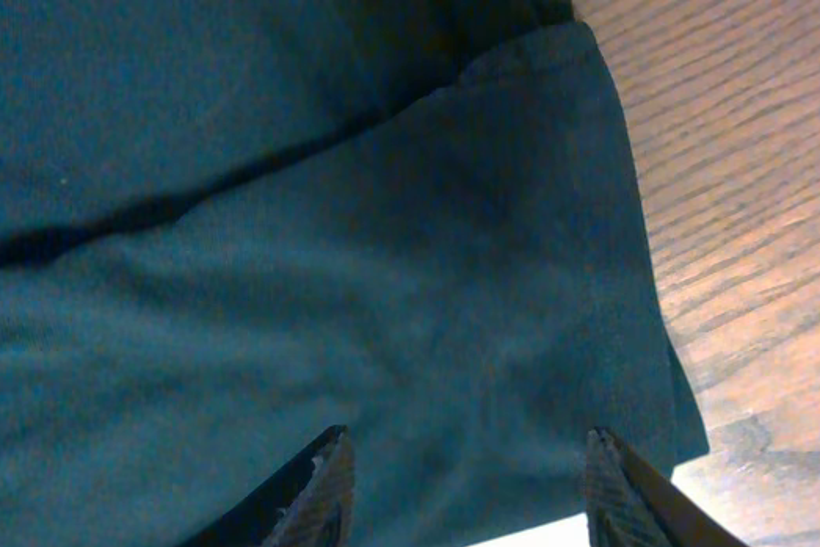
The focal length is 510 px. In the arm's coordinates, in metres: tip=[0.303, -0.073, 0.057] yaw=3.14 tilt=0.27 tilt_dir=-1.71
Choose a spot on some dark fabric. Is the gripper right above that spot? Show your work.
Dark fabric: at (308, 220)
Spot straight below the gripper: (462, 357)
Gap right in the picture: about -0.046 m
Gap up in the picture: about 0.043 m
Picture right, in the arm's axes = (cos(yaw), sin(yaw)) = (cos(3.14), sin(3.14)) = (-1.000, 0.002)
Picture up, in the arm's axes = (-sin(yaw), cos(yaw)) = (-0.002, -1.000)
Move = gap right * picture right + gap up * picture up = -0.046 * (-1.000, 0.002) + 0.043 * (-0.002, -1.000) = (0.046, -0.043) m
New position = tip + move = (0.303, -0.073) + (0.046, -0.043) = (0.349, -0.116) m
Distance to move = sqrt(0.046^2 + (-0.043)^2) = 0.063 m
Lined up (within 0.02 m)? 0.063 >= 0.02, so no
